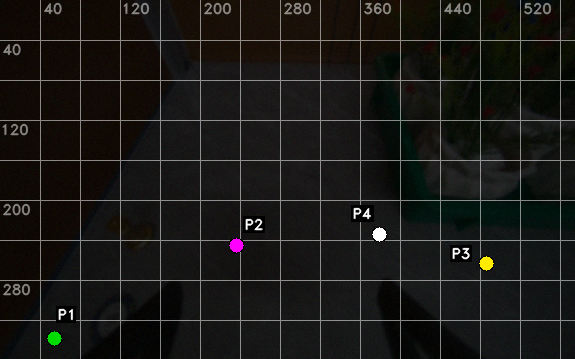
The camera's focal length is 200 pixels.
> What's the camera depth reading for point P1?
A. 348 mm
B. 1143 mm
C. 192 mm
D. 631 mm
C
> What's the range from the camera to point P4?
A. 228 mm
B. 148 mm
A
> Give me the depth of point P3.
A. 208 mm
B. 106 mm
A
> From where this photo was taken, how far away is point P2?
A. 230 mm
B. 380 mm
A
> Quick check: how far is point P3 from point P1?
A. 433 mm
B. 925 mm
A
